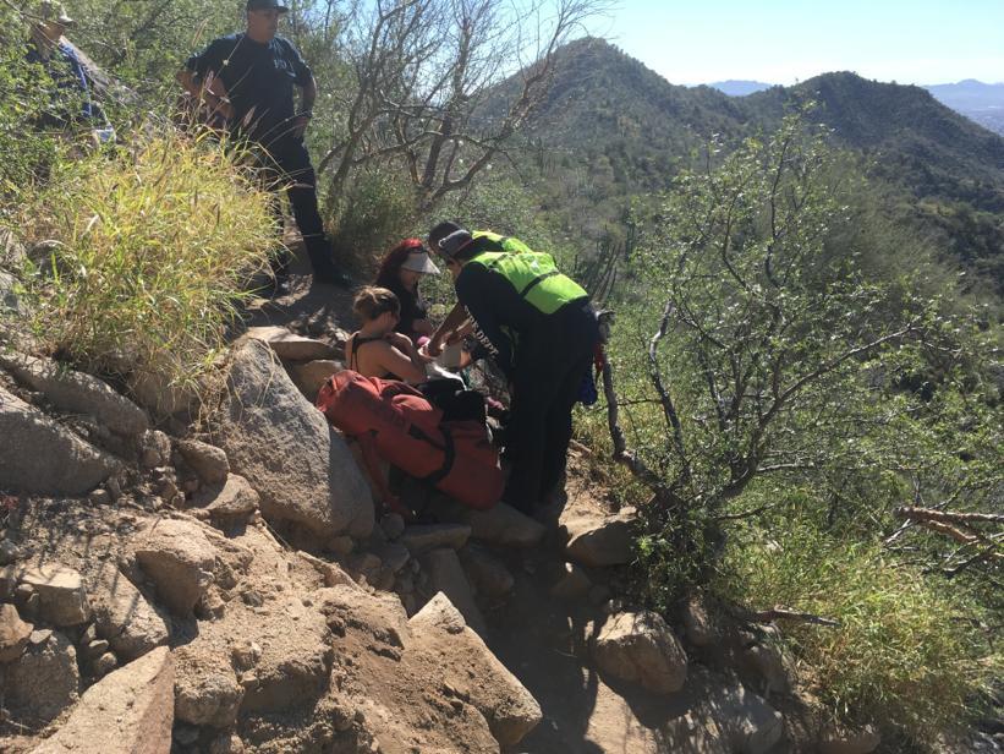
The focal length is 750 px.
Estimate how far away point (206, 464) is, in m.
2.566
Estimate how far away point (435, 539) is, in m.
3.200
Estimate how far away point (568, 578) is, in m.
3.539
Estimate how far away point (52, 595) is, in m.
1.717
